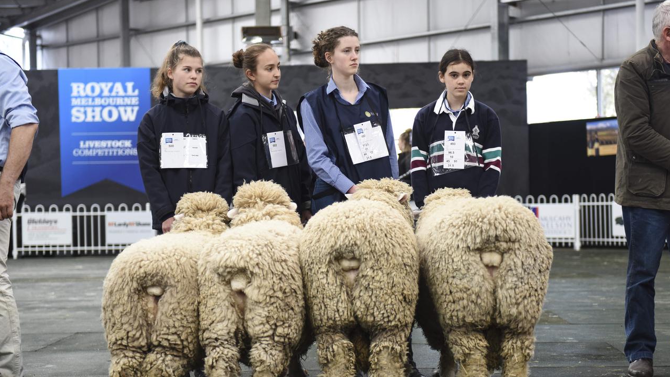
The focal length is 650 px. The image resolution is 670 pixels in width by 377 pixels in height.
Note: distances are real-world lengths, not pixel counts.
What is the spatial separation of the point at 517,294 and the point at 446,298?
0.95 ft

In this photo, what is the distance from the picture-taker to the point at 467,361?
276 cm

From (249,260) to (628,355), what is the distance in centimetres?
230

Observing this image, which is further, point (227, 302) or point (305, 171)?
point (305, 171)

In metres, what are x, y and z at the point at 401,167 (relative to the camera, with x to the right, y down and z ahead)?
(0.98, -0.30, 9.64)

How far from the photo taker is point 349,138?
145 inches

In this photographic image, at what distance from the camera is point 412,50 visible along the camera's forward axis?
19308 mm

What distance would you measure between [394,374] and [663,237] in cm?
186

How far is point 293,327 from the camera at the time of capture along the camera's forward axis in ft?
8.90

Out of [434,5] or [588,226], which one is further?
[434,5]

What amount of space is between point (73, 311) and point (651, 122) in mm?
5573

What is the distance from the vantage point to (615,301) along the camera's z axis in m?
6.55

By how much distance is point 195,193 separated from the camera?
10.7ft

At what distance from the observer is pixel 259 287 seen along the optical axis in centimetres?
265

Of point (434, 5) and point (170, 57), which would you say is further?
point (434, 5)

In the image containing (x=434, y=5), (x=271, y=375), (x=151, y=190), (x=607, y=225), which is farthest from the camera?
(x=434, y=5)

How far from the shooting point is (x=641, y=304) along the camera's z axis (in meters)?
3.56

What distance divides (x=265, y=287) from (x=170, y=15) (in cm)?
2159

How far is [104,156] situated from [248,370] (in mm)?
10040

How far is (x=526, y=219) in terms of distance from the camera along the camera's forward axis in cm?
276

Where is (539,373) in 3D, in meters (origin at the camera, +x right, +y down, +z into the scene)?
(1.17, 1.06, 3.76)

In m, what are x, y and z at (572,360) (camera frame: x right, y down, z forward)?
(1.48, 1.07, 4.08)

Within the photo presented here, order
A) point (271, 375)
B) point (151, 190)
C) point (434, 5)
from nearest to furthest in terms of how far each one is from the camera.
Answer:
point (271, 375), point (151, 190), point (434, 5)
